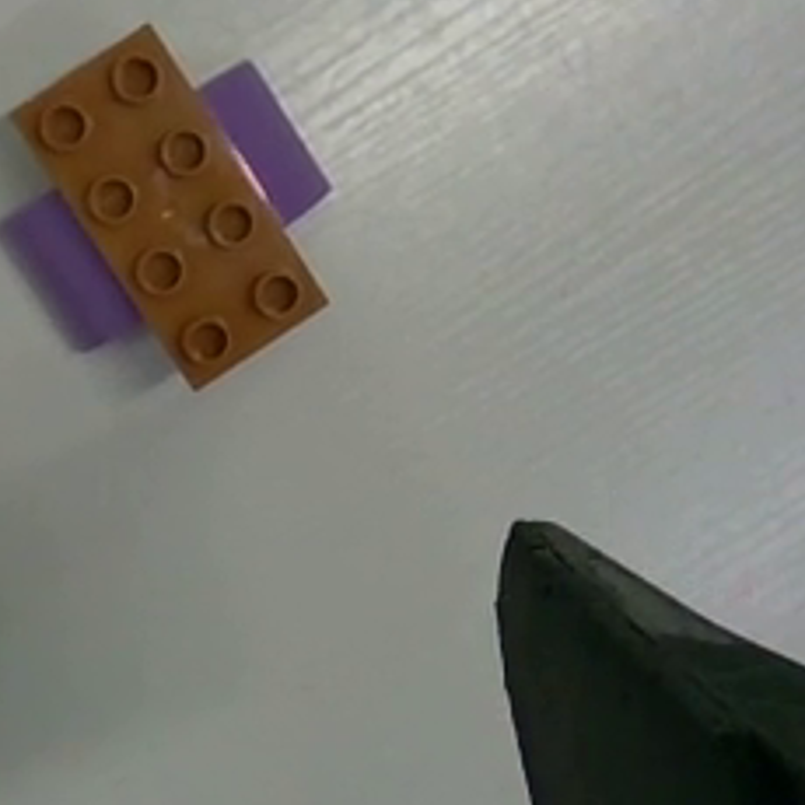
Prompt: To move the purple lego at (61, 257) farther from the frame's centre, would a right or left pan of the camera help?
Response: Right.

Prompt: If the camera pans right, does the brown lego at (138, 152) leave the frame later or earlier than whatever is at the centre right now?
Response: Earlier.

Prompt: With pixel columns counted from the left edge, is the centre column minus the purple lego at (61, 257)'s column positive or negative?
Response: Positive.

